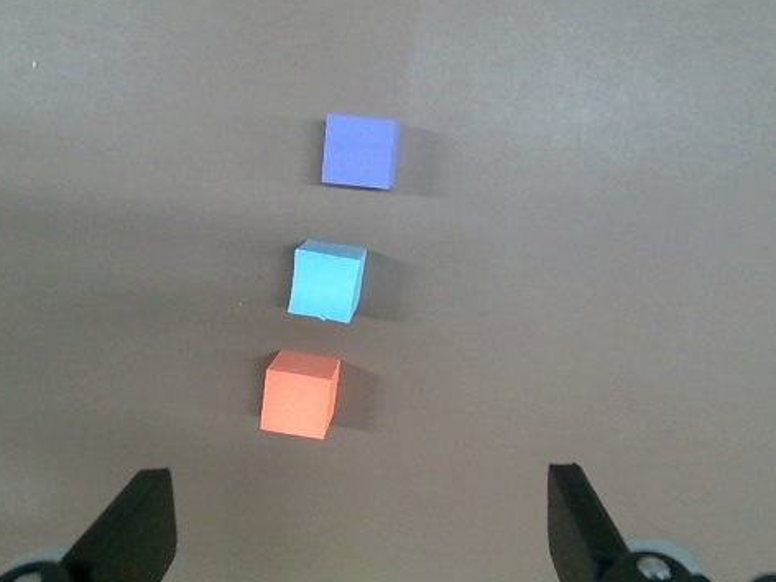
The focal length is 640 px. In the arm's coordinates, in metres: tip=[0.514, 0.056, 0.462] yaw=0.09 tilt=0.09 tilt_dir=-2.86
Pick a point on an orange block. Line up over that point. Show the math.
Orange block: at (303, 378)
Going straight down, the gripper lands at: (431, 243)
Gap right in the picture ~ -0.118 m
Gap up in the picture ~ -0.122 m
Picture right, in the arm's axes = (cos(yaw), sin(yaw)) = (cos(0.09), sin(0.09)) = (0.996, 0.090)
Picture up, in the arm's axes = (-sin(yaw), cos(yaw)) = (-0.090, 0.996)
Move = gap right * picture right + gap up * picture up = -0.118 * (0.996, 0.090) + (-0.122) * (-0.090, 0.996) = (-0.107, -0.132) m
Goal = tip + move = (0.514, 0.056) + (-0.107, -0.132) = (0.407, -0.076) m
Distance to move = sqrt((-0.107)**2 + (-0.132)**2) = 0.170 m
Lined up before the move (within 0.02 m)? 0.170 >= 0.02, so no
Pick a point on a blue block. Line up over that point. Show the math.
Blue block: at (327, 268)
Going straight down, the gripper lands at: (431, 243)
Gap right in the picture ~ -0.091 m
Gap up in the picture ~ -0.015 m
Picture right, in the arm's axes = (cos(yaw), sin(yaw)) = (cos(0.09), sin(0.09)) = (0.996, 0.090)
Picture up, in the arm's axes = (-sin(yaw), cos(yaw)) = (-0.090, 0.996)
Move = gap right * picture right + gap up * picture up = -0.091 * (0.996, 0.090) + (-0.015) * (-0.090, 0.996) = (-0.089, -0.023) m
Goal = tip + move = (0.514, 0.056) + (-0.089, -0.023) = (0.425, 0.033) m
Distance to move = sqrt((-0.089)**2 + (-0.023)**2) = 0.092 m
Lined up before the move (within 0.02 m)? 0.092 >= 0.02, so no
